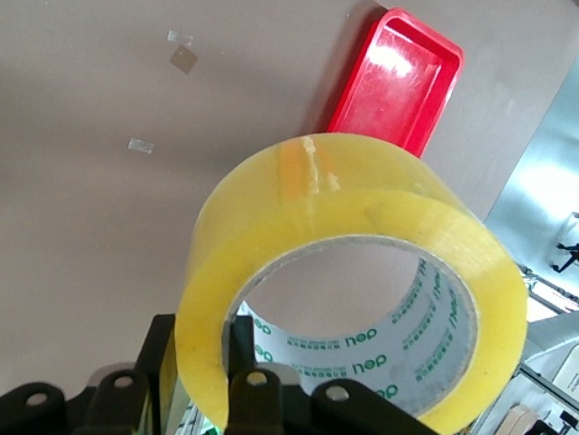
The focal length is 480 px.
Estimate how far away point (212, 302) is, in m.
0.135
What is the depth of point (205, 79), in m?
0.580
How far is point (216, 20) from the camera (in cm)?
55.5
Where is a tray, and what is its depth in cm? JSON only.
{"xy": [408, 67], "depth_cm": 79.1}
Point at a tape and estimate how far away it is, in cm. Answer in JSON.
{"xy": [309, 194], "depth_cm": 12.1}
